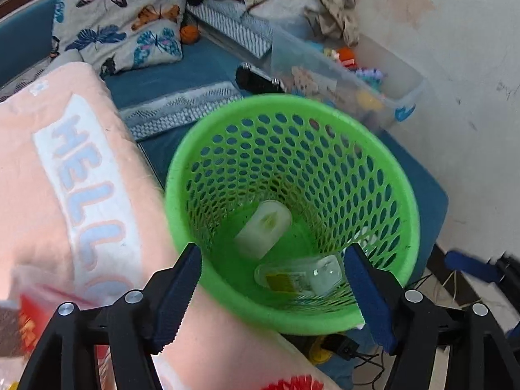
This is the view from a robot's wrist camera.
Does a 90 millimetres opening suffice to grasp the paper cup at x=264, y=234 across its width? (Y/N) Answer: Y.
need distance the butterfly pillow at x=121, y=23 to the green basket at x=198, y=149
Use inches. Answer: Somewhere around 35 inches.
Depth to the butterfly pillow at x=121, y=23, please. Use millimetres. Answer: 693 millimetres from the camera.
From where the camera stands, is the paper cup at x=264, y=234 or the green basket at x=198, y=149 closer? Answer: It's the green basket.
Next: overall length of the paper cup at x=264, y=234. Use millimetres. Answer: Roughly 109 millimetres at its longest.
